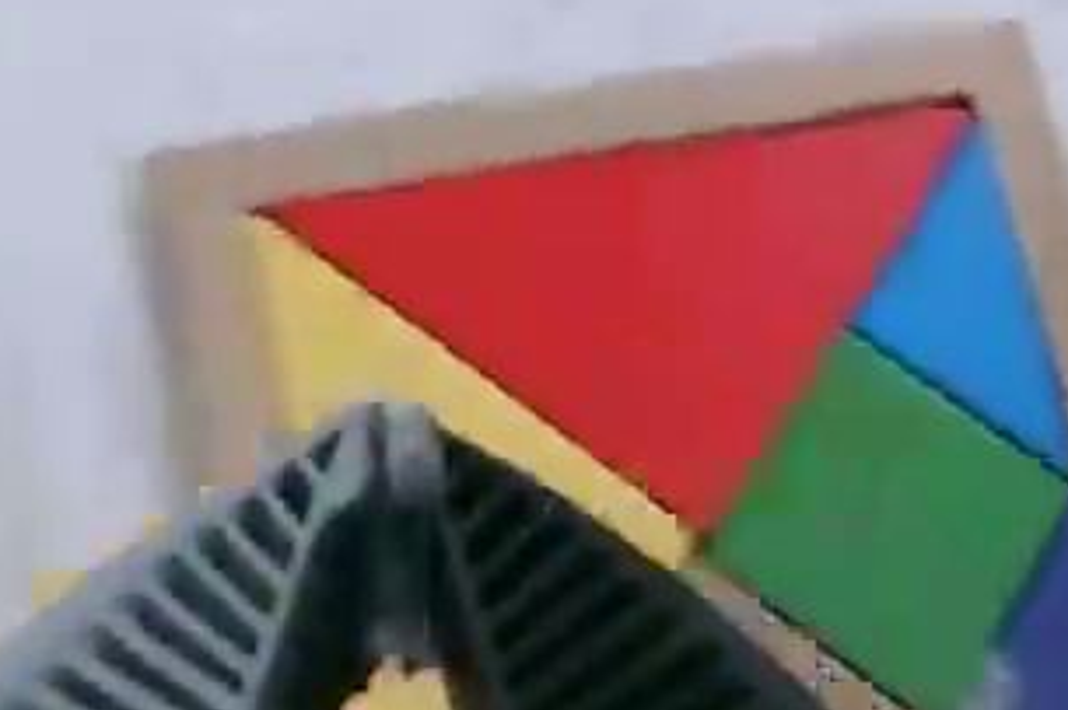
1. Measured side to side, is the green square larger than 0.02 m? Format: JSON
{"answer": true}
2. How far back from the lens is the light-blue triangle located at (950, 309) (meters)? Format: JSON
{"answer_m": 0.199}
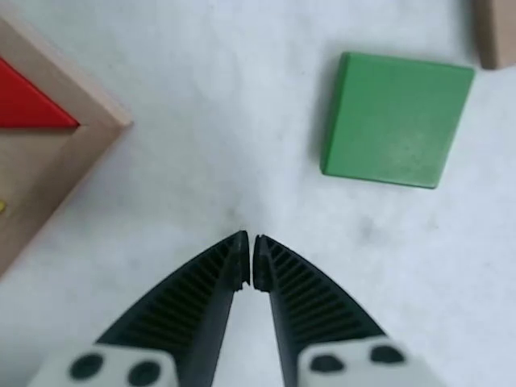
3. How far back from the lens is the red triangle (meters)? Format: JSON
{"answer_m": 0.108}
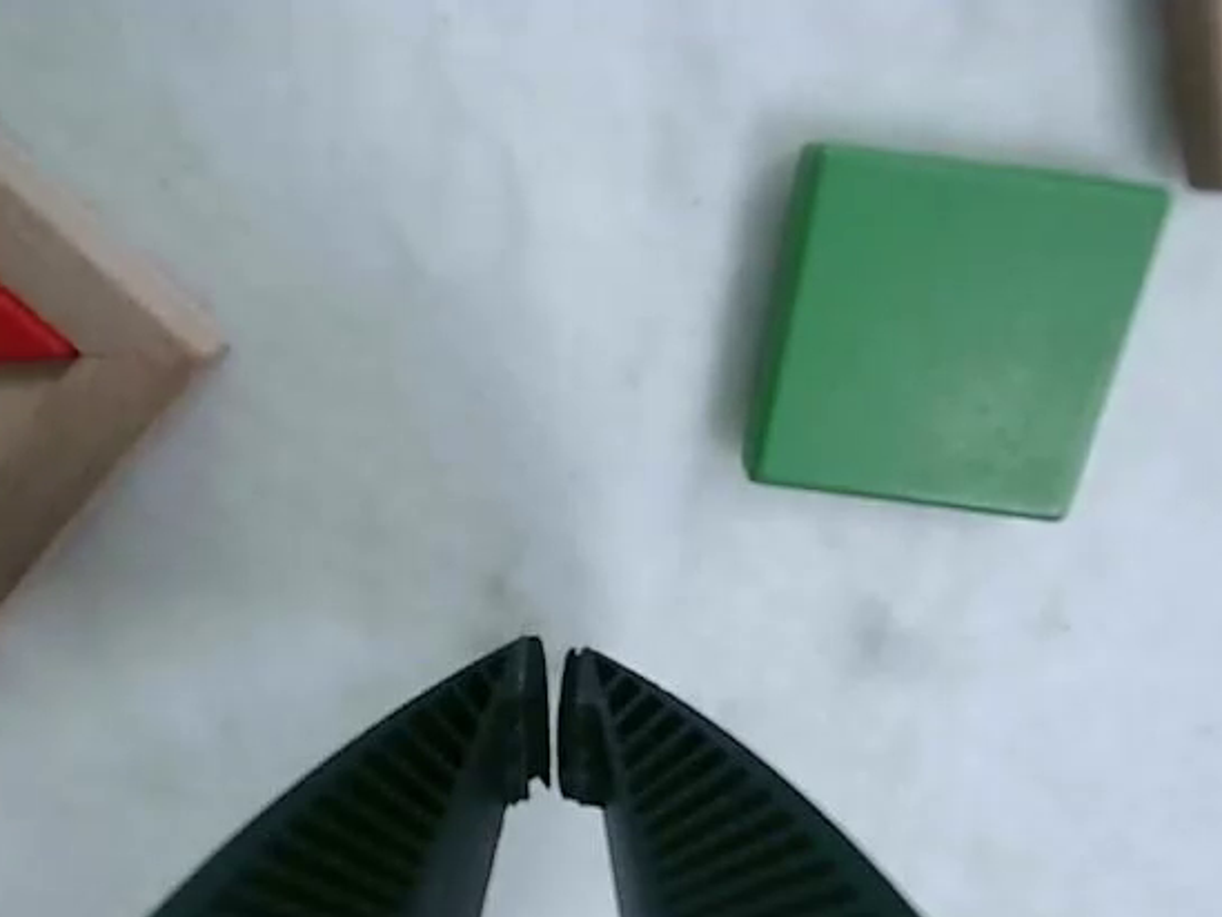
4. How far back from the lens is the green square (meters)? Format: JSON
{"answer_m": 0.101}
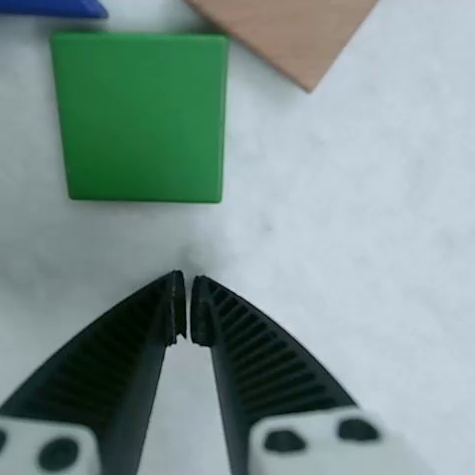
5. How far back from the lens is the green square (meters)? Format: JSON
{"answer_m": 0.095}
